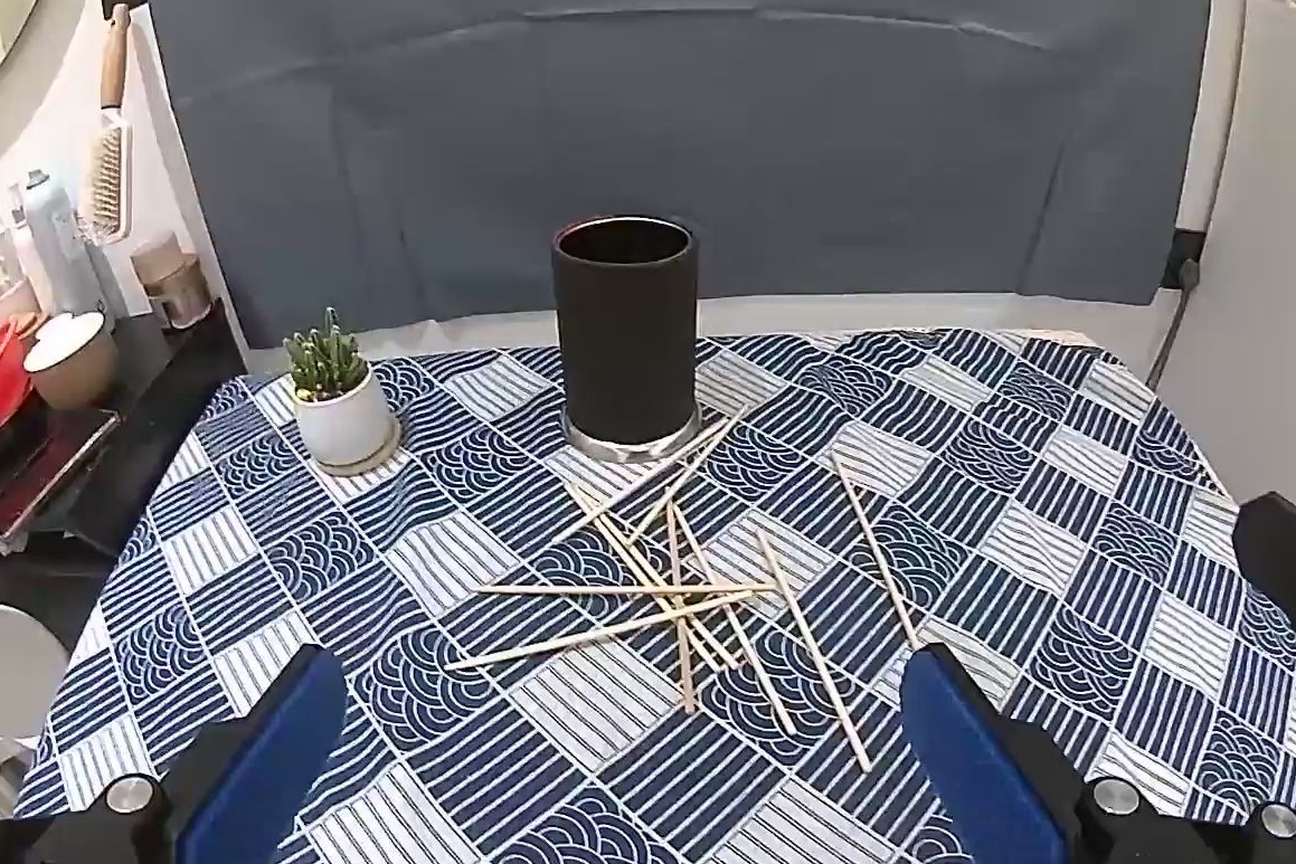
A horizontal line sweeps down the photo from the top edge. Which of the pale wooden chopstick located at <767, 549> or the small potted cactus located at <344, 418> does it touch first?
the small potted cactus
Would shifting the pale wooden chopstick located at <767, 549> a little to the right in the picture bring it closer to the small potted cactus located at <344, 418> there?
no
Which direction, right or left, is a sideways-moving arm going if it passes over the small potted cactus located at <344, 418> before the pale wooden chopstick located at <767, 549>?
right
